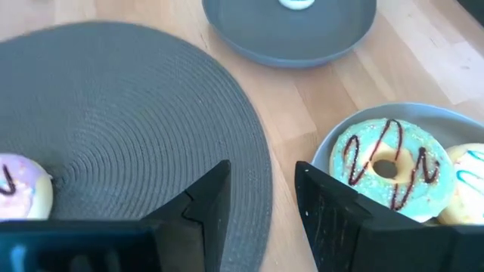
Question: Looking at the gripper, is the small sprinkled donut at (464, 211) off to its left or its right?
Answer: right

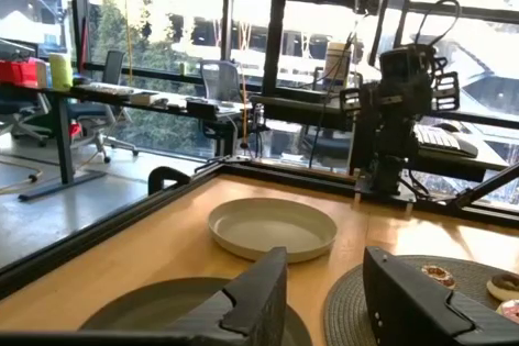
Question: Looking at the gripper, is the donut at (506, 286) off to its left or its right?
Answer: right

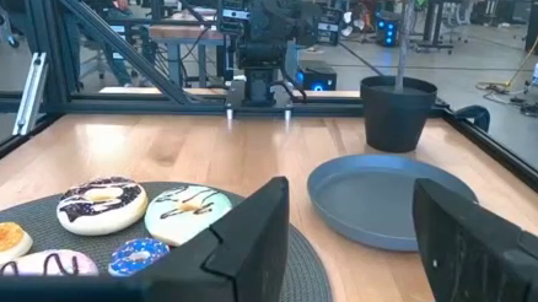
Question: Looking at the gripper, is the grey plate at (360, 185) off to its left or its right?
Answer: right

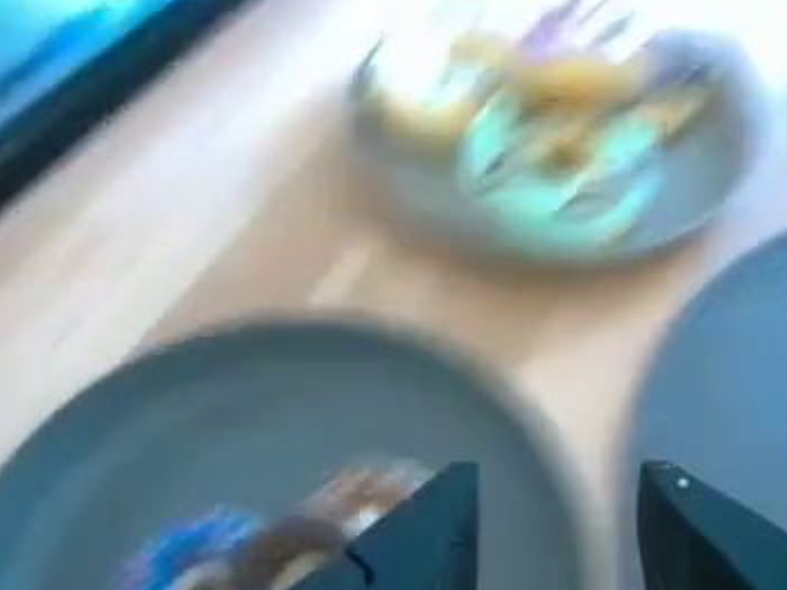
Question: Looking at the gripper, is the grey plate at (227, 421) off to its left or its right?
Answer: left

